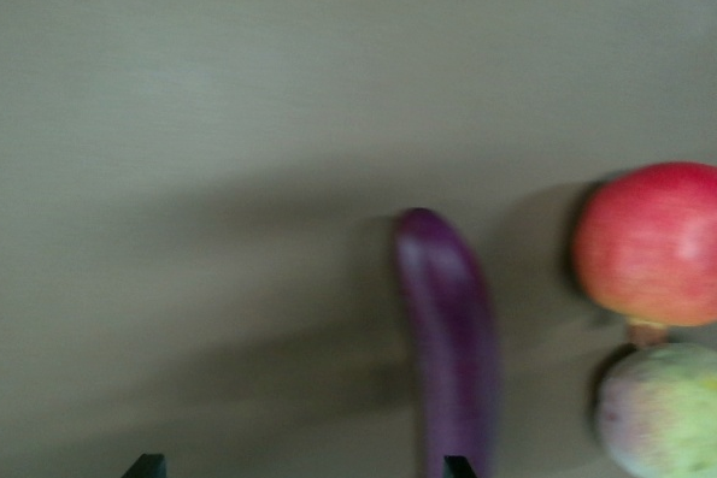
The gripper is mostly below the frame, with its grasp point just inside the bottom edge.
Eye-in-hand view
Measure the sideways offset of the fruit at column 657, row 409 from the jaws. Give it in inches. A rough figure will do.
Right by 7 inches.

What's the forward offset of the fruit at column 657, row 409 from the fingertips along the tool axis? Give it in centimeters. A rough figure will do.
8 centimeters.

